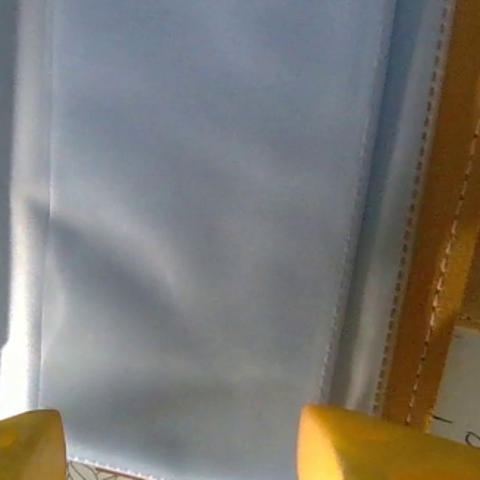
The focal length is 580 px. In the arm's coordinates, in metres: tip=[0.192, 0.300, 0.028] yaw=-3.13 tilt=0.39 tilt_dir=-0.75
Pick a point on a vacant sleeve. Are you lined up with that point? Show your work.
Vacant sleeve: pixel (201, 191)
Where the gripper would land: (194, 416)
Offset right in the picture ≈ 0.002 m
Offset up in the picture ≈ 0.040 m
Picture right, in the arm's axes = (cos(yaw), sin(yaw)) = (cos(-3.13), sin(-3.13)) = (-1.000, -0.012)
Picture up, in the arm's axes = (-sin(yaw), cos(yaw)) = (0.012, -1.000)
Move = offset right × picture right + offset up × picture up = 0.002 × (-1.000, -0.012) + 0.040 × (0.012, -1.000) = (-0.002, -0.040) m
Goal = tip + move = (0.192, 0.300) + (-0.002, -0.040) = (0.190, 0.260) m
Distance to move = √((-0.002)² + (-0.040)²) = 0.040 m
Lined up (within 0.02 m)? 0.040 ≥ 0.02, so no
